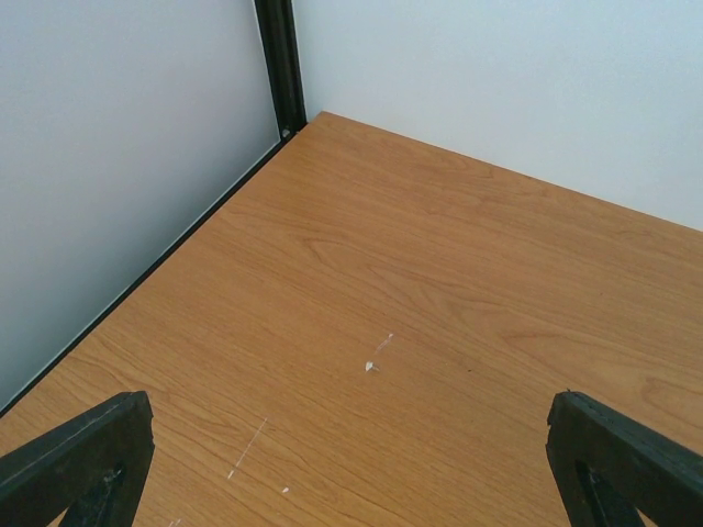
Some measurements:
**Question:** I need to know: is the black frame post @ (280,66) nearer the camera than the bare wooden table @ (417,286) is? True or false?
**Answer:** false

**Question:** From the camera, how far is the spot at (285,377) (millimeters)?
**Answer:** Looks like 338 millimeters.

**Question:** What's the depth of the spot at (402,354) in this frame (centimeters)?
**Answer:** Close to 34.8 centimeters.

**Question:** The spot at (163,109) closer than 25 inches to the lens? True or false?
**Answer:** true

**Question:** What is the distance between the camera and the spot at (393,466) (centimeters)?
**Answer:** The depth is 29.6 centimeters.

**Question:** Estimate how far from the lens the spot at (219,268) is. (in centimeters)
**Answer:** The camera is 40.6 centimeters from the spot at (219,268).

